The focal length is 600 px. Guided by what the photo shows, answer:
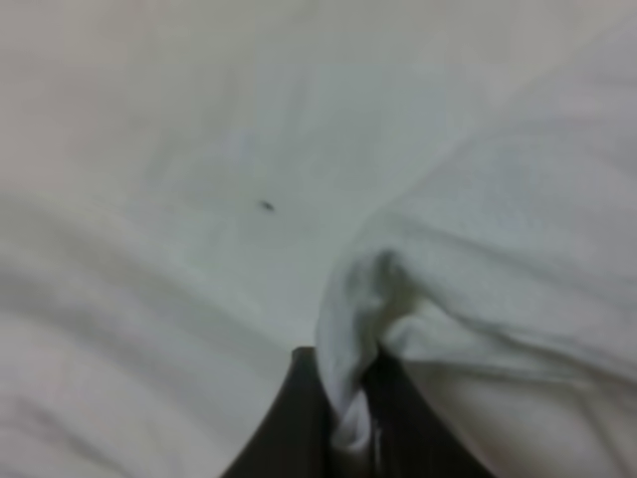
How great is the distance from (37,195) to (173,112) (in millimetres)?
54

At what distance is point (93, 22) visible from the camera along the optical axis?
0.642 feet

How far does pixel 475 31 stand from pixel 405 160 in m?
0.043

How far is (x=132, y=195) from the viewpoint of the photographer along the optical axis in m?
0.198

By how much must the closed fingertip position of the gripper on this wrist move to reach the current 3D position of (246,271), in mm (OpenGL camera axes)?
(-27, 20, -76)

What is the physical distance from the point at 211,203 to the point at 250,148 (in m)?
0.022

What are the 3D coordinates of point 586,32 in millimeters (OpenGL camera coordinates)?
(78, 61, -181)

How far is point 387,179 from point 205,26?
2.92 inches

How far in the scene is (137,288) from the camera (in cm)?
20.0

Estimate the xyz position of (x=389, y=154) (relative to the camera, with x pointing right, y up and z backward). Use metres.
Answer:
(0.022, 0.027, -0.190)

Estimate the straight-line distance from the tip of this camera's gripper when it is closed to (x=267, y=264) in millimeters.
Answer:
81

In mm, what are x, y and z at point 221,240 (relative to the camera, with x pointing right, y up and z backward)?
(-32, 0, -197)

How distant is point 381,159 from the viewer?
0.191 metres

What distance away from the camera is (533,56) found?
0.184 meters

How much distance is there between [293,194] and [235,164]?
0.068 ft

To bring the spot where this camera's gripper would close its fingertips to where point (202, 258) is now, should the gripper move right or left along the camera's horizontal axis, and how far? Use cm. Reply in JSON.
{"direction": "left", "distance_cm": 4.1}

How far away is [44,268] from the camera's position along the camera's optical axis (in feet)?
0.662

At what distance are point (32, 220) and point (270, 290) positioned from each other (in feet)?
0.268

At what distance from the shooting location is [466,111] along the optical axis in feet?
0.616

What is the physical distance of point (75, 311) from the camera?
0.202 metres

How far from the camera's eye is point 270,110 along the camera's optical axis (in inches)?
7.42
